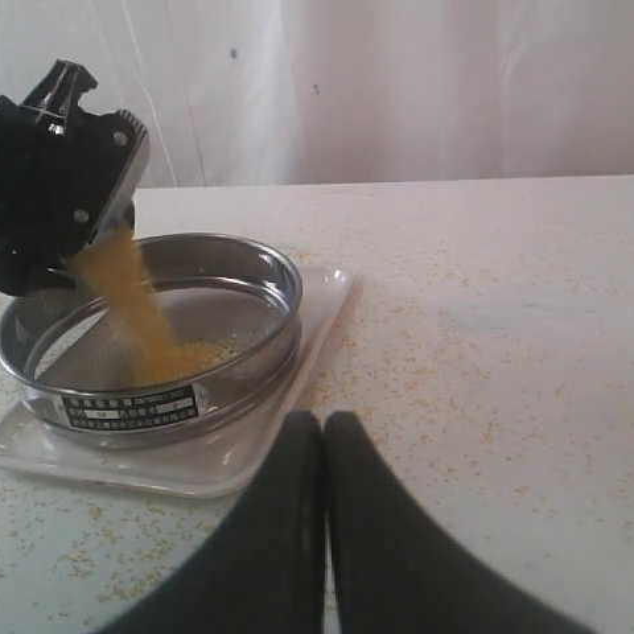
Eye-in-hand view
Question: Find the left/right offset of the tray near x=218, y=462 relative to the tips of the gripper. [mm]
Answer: left by 51

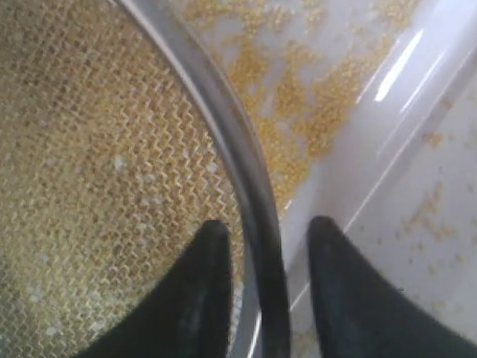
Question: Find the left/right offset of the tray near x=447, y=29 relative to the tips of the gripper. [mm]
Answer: right by 49

